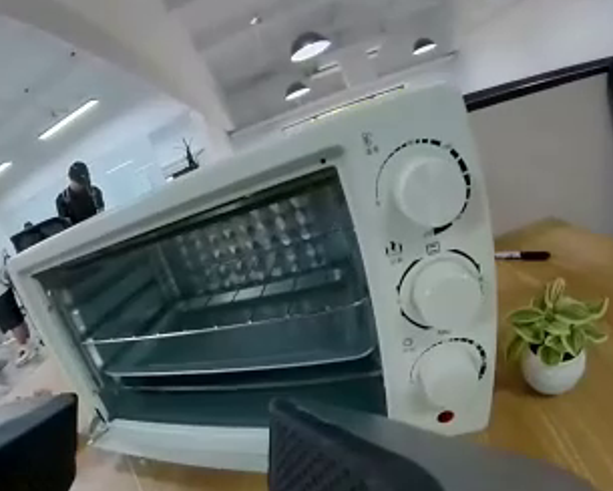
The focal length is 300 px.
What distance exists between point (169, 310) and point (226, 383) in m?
0.20

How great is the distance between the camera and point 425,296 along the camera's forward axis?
0.19 m

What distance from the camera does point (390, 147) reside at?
0.18 m

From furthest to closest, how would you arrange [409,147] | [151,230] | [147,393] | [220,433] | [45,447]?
[147,393] > [220,433] > [151,230] > [409,147] > [45,447]

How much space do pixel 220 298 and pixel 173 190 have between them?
12.60 inches

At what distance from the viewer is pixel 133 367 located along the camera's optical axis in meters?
0.30

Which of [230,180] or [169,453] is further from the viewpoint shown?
[169,453]

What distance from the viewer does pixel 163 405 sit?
31.3 cm

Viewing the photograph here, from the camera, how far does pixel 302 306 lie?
435 mm

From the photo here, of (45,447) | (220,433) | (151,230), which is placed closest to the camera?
(45,447)

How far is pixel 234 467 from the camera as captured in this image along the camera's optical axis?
0.23 m

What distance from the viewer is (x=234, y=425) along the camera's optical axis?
0.28 metres

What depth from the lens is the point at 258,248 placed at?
0.47 meters

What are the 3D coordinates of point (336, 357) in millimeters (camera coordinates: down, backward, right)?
(93, -263, 29)

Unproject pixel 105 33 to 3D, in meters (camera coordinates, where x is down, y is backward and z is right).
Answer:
(-1.331, -1.330, -1.063)

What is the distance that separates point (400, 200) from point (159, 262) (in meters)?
0.42

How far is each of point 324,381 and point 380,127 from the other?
240 mm

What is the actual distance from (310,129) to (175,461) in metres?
0.30

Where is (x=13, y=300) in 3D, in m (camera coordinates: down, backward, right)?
(0.602, -2.097, -2.956)

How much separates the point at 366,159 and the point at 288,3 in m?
4.99

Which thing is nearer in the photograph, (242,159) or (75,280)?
(242,159)

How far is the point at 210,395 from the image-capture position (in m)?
0.32

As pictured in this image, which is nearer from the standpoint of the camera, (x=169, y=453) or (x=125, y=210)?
(x=125, y=210)
